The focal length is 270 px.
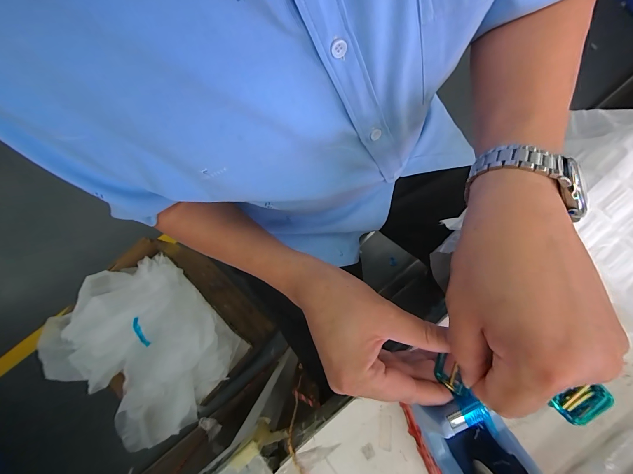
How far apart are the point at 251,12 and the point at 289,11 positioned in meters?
0.022

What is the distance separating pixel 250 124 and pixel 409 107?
0.140 m

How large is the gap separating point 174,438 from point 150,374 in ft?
0.509

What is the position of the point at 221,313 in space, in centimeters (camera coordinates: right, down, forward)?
(-24.6, 19.8, 70.3)

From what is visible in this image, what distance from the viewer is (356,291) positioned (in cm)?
22.5

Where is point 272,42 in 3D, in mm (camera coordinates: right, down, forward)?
(-28, -124, 174)

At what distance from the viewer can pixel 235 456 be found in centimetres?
28.4

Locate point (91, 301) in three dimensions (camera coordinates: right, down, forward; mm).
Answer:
(-527, 152, 638)

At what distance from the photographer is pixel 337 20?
0.554 ft

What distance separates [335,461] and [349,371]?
6.19 inches

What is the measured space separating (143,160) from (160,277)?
596 mm

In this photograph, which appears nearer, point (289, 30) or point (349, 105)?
point (289, 30)

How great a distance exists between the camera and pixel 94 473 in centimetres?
120.7

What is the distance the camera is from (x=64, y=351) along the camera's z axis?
71.9cm

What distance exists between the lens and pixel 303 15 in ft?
0.524

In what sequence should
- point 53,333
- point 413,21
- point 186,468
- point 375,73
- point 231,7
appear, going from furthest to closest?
point 53,333
point 186,468
point 375,73
point 413,21
point 231,7

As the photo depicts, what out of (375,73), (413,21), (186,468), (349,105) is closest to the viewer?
(413,21)

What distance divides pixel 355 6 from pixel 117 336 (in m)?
0.745

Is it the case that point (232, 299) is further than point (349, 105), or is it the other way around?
point (232, 299)

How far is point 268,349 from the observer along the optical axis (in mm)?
982

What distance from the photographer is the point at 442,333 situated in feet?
0.700

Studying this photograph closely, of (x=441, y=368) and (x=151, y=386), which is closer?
(x=441, y=368)

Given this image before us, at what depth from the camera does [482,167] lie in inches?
7.53
